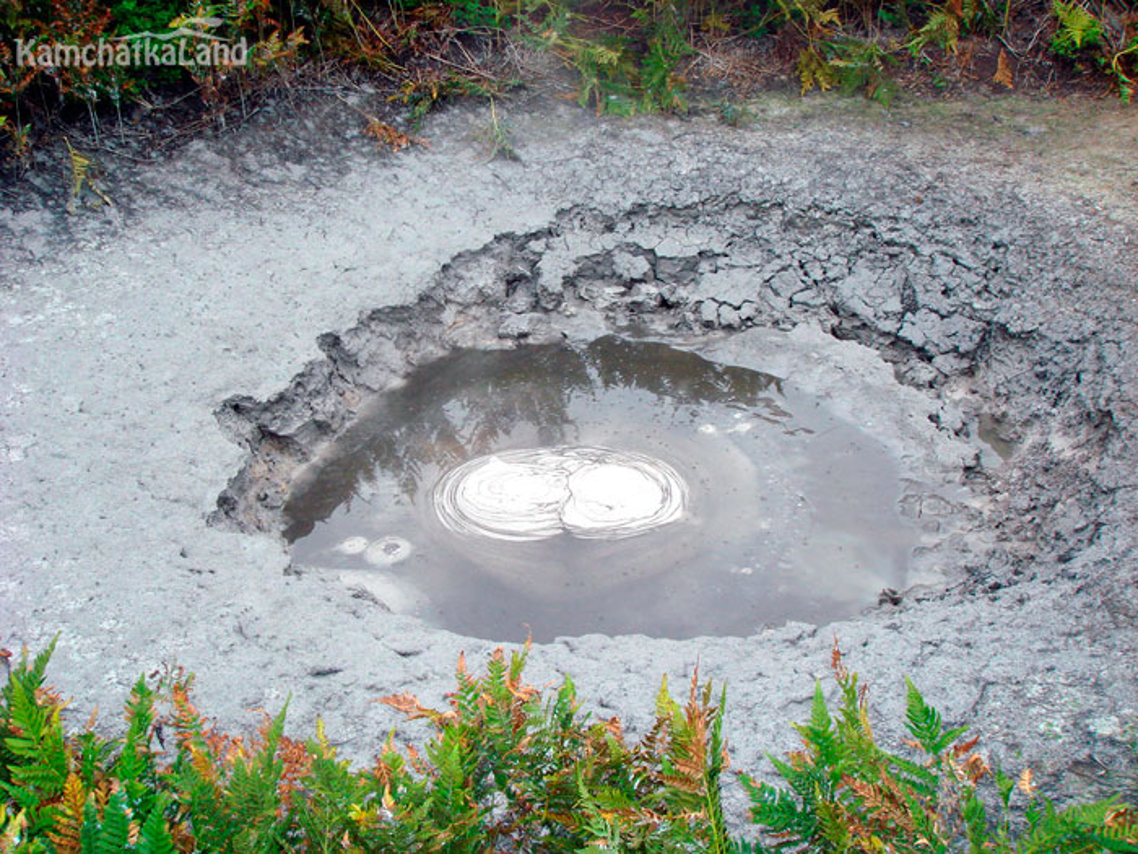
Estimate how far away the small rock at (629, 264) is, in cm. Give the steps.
Endpoints: (612, 266), (651, 265)
Physical size ≈ 26.0 cm
Size in pixels = √((651 - 612)² + (266 - 265)²) = 39 px
Focal length ≈ 910 px
Depth = focal length · physical size / size in pixels = 910 · 26.0 / 39 = 606.7 cm
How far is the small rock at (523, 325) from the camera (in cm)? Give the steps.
Endpoints: (497, 328), (550, 327)
Physical size ≈ 33.9 cm
Size in pixels = √((550 - 497)² + (328 - 327)²) = 53 px
Depth = focal length · physical size / size in pixels = 910 · 33.9 / 53 = 582.1 cm
